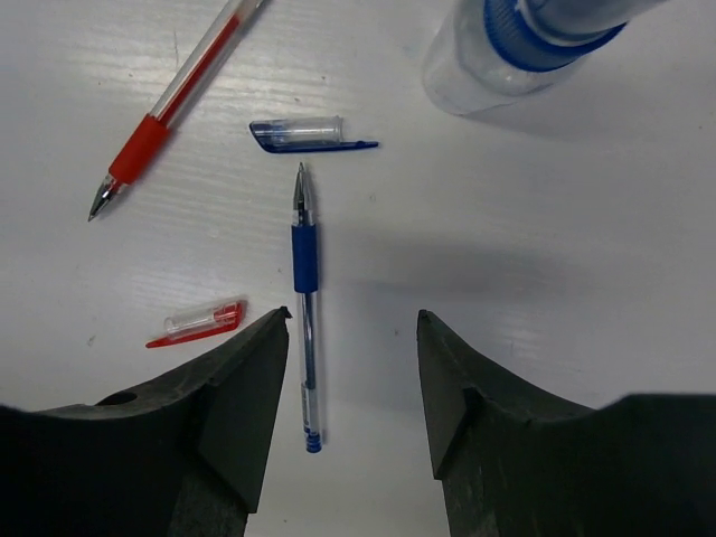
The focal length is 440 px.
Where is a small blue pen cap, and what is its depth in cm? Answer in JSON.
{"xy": [309, 134], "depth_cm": 17.5}
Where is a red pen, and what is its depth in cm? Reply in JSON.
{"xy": [215, 47], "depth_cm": 16.9}
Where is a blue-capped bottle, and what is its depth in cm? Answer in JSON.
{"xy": [498, 53], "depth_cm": 8.5}
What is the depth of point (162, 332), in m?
0.206
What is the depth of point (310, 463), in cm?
22.4
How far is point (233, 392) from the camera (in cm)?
9.1
